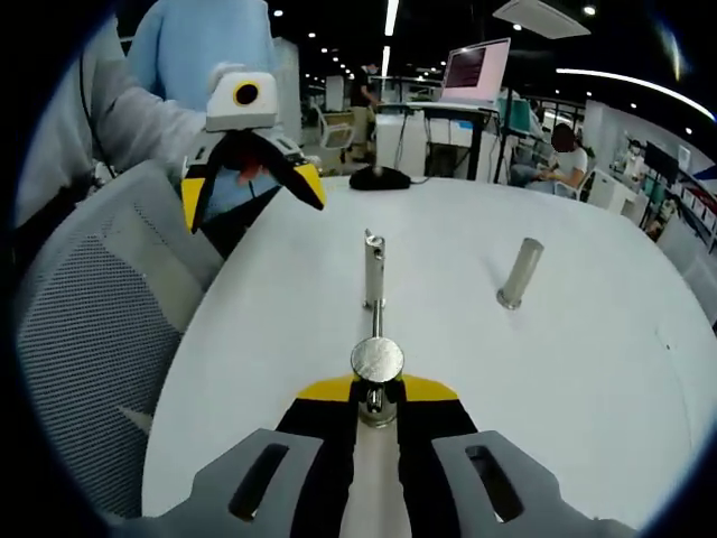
1. Does the spot at (375, 448) or the spot at (425, 79) sit farther from the camera?
spot at (425, 79)
2. The spot at (485, 206) vs the spot at (298, 130), which is nearer the lens?
spot at (485, 206)
3. How far away does the spot at (413, 85) sit from the point where this was shot (cm)? Leave out the unit.
372.1
